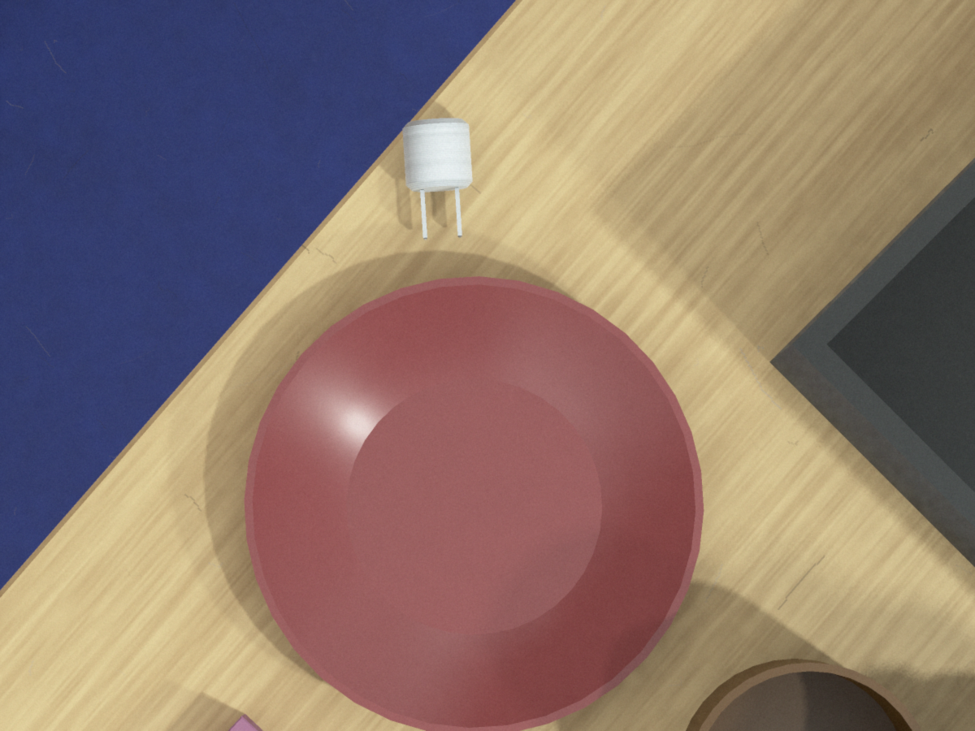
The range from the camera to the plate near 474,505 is 5.3 feet.
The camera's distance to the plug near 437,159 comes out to 5.2 feet.
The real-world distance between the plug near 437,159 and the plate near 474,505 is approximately 0.4 feet.
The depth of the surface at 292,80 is 8.1 feet.
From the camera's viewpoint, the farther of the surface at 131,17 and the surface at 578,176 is the surface at 131,17.
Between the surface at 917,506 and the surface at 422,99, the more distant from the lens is the surface at 422,99.
